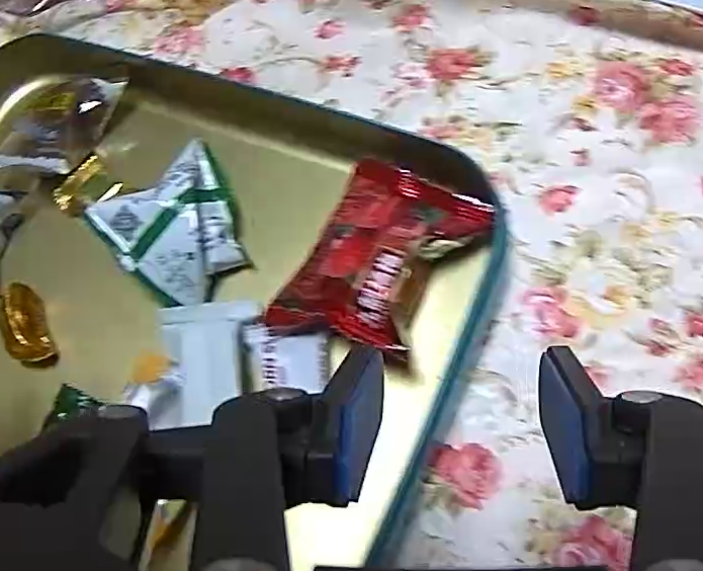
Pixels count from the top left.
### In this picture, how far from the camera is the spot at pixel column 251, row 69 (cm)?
36.6 cm

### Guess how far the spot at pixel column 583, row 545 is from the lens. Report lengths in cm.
24.3 cm

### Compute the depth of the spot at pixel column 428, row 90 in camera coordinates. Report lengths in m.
0.336 m

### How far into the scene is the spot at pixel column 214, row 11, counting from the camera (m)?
0.376 m

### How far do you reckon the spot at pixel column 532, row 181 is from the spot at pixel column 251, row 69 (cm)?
15.5 cm

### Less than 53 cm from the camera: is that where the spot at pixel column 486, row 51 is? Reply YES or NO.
YES

